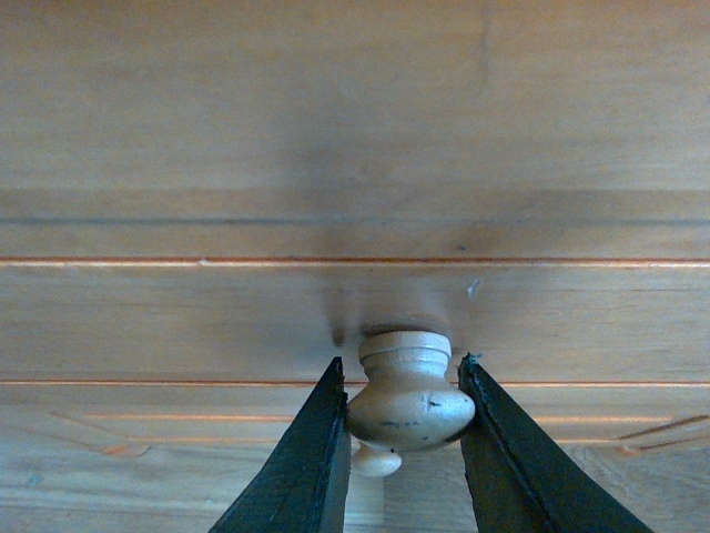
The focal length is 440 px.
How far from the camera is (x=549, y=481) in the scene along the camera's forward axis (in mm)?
64

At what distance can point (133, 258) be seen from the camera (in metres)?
0.06

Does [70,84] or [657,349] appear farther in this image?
[657,349]

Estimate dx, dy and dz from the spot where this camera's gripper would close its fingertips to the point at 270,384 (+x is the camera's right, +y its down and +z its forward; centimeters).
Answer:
(-3.2, 0.9, 2.4)

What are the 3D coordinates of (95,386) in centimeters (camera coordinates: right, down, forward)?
(-7.6, 3.4, 12.7)

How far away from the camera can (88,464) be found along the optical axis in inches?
15.24

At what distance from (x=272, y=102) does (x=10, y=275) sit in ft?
0.17

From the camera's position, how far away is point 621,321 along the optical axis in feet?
0.26

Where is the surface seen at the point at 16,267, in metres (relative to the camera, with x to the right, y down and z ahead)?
(-0.051, -0.001, 0.065)

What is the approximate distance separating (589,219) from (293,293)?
44mm

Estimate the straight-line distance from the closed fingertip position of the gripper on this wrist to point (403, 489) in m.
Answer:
0.33

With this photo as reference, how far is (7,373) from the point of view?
115 millimetres

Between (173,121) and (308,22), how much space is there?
0.02 metres

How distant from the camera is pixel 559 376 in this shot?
0.368 ft

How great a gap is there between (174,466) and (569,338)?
396 mm

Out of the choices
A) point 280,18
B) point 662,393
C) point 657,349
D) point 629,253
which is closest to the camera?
point 280,18

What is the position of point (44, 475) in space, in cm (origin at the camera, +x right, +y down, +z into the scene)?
(-27.3, 17.9, 38.4)

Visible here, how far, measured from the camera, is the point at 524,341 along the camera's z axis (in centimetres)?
9.1

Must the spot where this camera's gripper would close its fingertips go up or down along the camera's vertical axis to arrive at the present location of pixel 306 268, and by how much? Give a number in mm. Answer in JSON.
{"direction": "up", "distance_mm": 23}

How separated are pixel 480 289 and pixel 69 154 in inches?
2.27

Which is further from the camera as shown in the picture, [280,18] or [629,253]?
[629,253]

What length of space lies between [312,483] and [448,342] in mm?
40

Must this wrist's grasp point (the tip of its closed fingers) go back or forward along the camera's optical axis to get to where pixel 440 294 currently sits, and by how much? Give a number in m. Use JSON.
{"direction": "back", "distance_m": 0.029}

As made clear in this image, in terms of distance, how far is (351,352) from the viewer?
0.10m

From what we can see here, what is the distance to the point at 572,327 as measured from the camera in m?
0.08

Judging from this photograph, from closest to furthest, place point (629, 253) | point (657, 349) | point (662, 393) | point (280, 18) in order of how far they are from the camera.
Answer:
1. point (280, 18)
2. point (629, 253)
3. point (657, 349)
4. point (662, 393)
